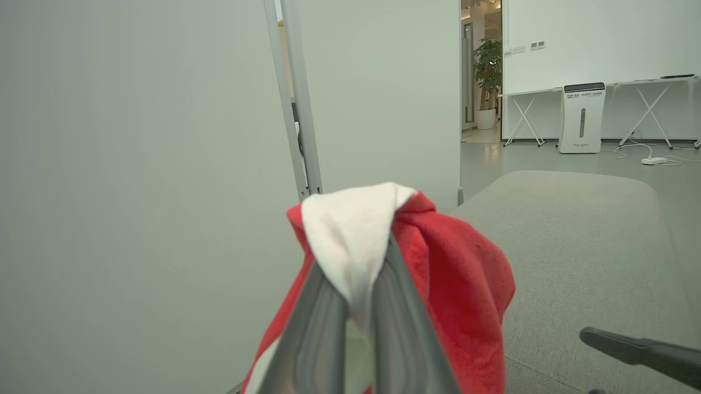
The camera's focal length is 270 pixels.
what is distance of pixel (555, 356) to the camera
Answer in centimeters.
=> Roughly 36.1 cm.
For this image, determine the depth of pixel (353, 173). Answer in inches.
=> About 34.3 in from the camera.
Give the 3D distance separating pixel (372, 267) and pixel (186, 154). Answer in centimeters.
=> 57.2 cm
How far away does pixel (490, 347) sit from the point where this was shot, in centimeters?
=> 11.0 cm or so.
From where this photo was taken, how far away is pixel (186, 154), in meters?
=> Looks like 0.528 m.
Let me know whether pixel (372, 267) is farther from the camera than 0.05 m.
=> Yes.
